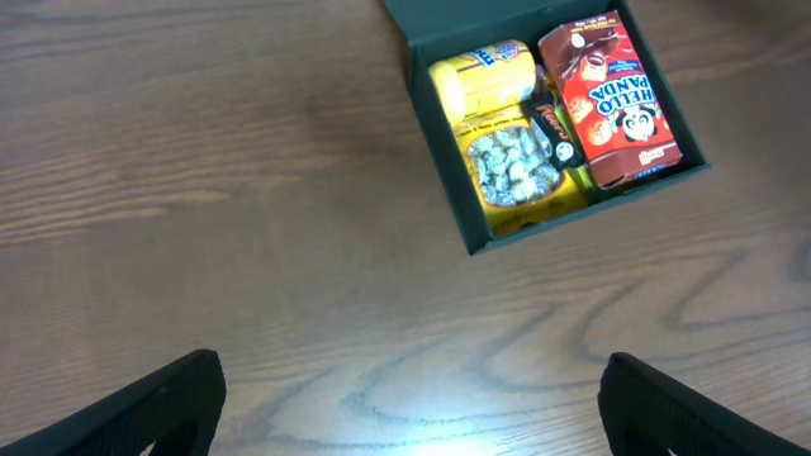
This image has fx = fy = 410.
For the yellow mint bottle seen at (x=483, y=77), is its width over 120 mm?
No
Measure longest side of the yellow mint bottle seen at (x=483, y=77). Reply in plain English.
close to 89 mm
